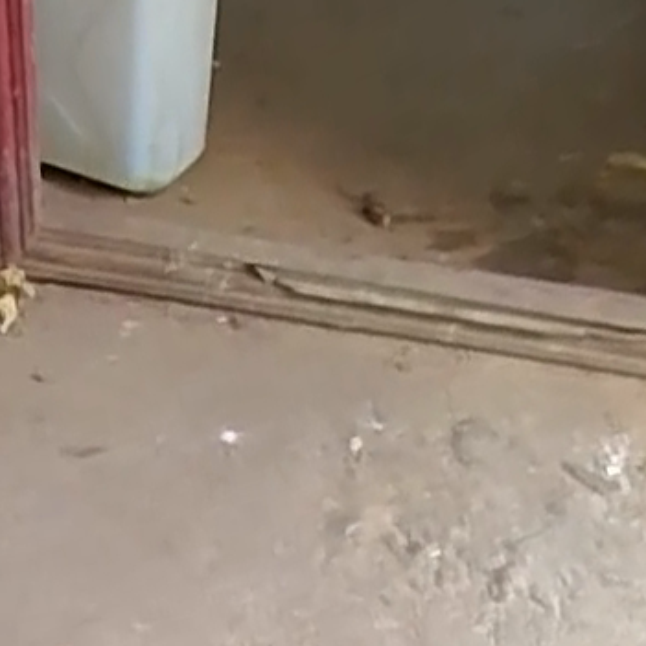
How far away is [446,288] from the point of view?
4.183 feet

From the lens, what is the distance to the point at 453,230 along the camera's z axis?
147.5 centimetres

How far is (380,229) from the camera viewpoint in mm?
1454

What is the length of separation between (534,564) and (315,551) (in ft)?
0.64

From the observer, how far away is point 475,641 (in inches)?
39.75

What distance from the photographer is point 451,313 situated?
4.176 feet

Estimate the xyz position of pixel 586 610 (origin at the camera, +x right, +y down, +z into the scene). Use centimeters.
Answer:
(22.5, 24.9, 105.3)

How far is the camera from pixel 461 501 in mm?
1130

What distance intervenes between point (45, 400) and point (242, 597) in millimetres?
310

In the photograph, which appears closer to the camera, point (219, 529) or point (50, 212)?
point (219, 529)

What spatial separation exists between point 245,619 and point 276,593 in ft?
0.13

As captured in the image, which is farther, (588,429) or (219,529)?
(588,429)

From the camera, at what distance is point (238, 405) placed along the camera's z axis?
1.18 metres

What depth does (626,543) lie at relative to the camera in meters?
1.12

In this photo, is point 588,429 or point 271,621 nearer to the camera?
point 271,621

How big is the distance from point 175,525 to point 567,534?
357 millimetres

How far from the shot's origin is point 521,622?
1.03 meters

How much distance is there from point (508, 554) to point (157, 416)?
354 millimetres

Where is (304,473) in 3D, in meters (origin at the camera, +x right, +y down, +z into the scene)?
(-0.018, 0.142, 1.126)

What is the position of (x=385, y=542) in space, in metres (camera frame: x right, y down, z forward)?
(0.055, 0.195, 1.068)

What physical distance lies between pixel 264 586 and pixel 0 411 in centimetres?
33.1
